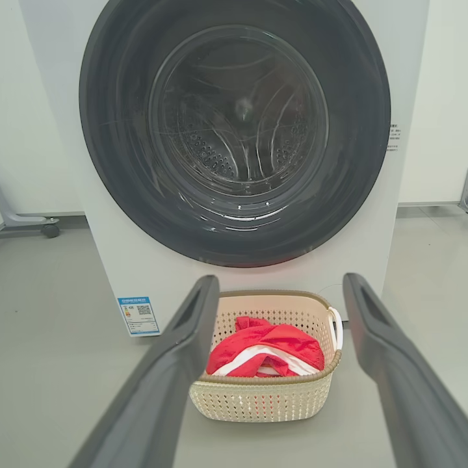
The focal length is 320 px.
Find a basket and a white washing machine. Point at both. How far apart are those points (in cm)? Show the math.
Basket: at (233, 398), depth ≈ 46.7 cm
White washing machine: at (233, 101), depth ≈ 50.3 cm
Gap across the image ≈ 44.7 cm
Depth gap = 50.3 − 46.7 = 3.6 cm
Total distance = √(gap across the image² + depth gap²) = √(44.7² + 3.6²) = 44.8 cm
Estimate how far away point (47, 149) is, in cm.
105.1
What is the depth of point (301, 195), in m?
0.551
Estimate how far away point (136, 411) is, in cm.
6.5
